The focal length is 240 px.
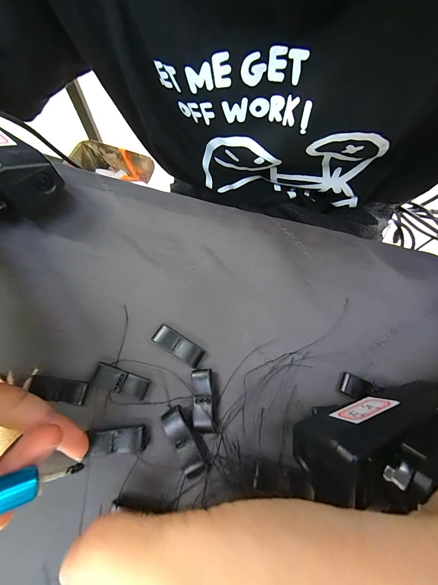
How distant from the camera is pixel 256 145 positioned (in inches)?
8.07

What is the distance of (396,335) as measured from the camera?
13.5cm

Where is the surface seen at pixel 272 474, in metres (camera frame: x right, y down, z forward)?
(0.024, 0.083, 0.108)

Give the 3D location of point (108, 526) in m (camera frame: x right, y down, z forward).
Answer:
(-0.032, 0.067, 0.068)

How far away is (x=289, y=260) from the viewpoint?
0.466ft

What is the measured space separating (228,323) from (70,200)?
0.423 ft

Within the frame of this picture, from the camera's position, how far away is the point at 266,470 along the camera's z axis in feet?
0.355

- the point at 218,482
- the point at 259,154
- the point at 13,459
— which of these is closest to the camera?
the point at 13,459

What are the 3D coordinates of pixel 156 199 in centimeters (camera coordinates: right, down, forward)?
(-4.2, -6.2, 15.6)

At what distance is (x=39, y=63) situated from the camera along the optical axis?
195 millimetres

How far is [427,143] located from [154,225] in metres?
0.229

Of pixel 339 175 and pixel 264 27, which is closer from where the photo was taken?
pixel 264 27

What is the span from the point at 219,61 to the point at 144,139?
0.390ft

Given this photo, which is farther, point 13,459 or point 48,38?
point 48,38

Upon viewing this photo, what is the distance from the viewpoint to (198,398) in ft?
0.388

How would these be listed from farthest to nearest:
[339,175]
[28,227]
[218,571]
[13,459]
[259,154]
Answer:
[339,175], [259,154], [28,227], [13,459], [218,571]

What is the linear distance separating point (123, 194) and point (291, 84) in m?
0.143

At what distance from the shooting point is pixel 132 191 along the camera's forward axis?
160 mm

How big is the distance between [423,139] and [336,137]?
7.7 centimetres

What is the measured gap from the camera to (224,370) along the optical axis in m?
0.126

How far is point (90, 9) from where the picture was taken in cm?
16.4

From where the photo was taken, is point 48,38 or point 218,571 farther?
point 48,38

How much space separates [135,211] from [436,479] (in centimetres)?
17.7
